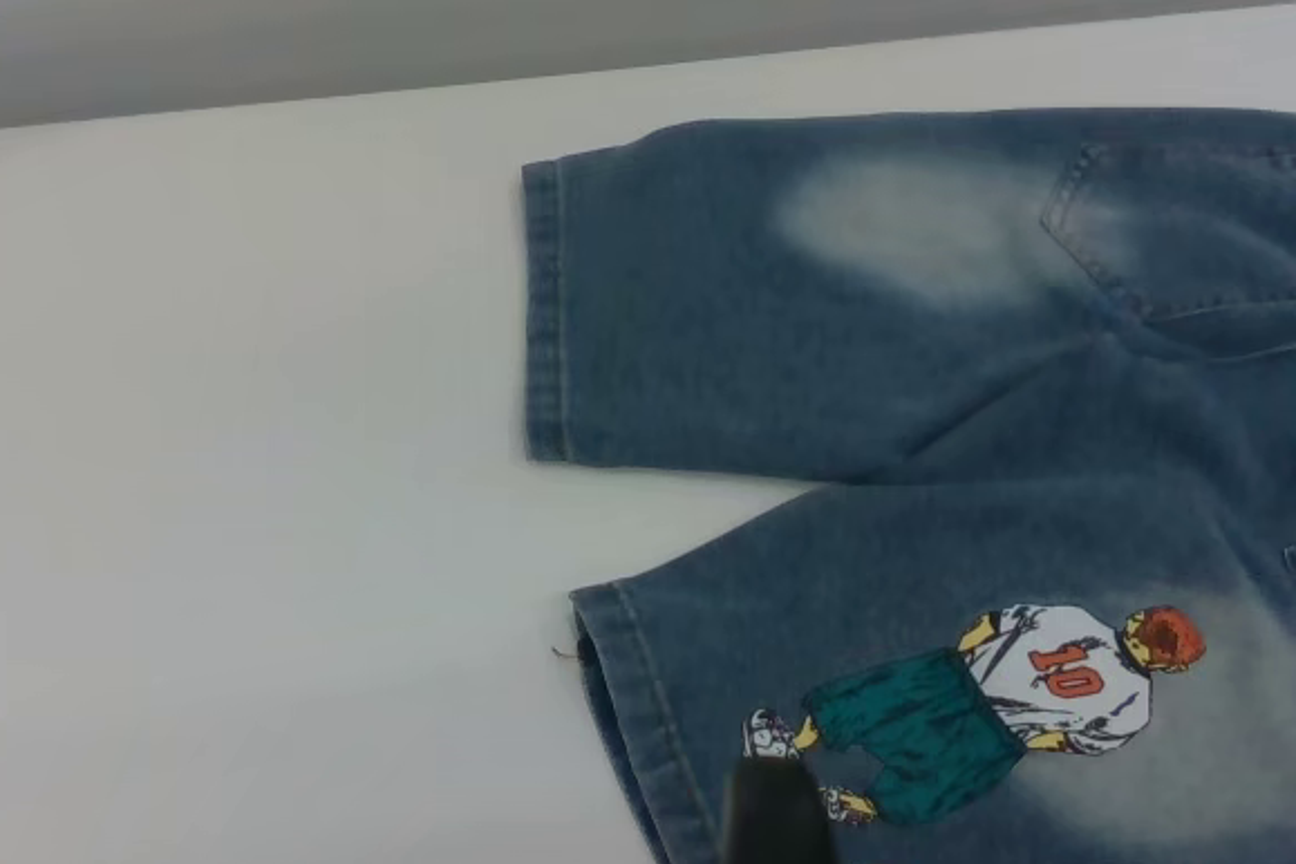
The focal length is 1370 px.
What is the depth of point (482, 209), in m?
0.65
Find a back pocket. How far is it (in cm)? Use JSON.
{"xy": [1185, 229], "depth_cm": 63.5}
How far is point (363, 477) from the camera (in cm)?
54.9
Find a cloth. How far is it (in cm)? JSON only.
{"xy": [1006, 325], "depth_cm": 59.4}
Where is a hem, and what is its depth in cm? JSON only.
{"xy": [632, 715], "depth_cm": 47.8}
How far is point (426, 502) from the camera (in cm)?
54.1
